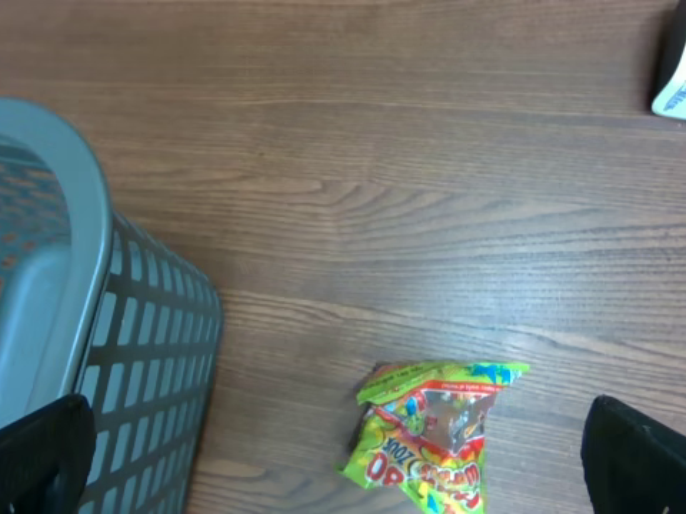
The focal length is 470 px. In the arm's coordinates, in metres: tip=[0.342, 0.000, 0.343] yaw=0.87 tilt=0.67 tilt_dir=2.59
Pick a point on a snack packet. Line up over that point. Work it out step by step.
Snack packet: at (418, 454)
Spot straight below the gripper: (375, 370)
Gap right in the image ≈ 0.036 m
Gap up in the image ≈ -0.068 m
Image right, in the arm's axes = (cos(yaw), sin(yaw)) = (cos(0.87), sin(0.87)) = (0.645, 0.764)
Image up, in the arm's axes = (-sin(yaw), cos(yaw)) = (-0.764, 0.645)
Move = gap right * image right + gap up * image up = 0.036 * (0.645, 0.764) + (-0.068) * (-0.764, 0.645) = (0.075, -0.016) m
New position = tip + move = (0.342, 0.000) + (0.075, -0.016) = (0.417, -0.016) m
Distance to move = sqrt(0.075^2 + (-0.016)^2) = 0.077 m
Lined up before moving (within 0.02 m)? 0.077 >= 0.02, so no
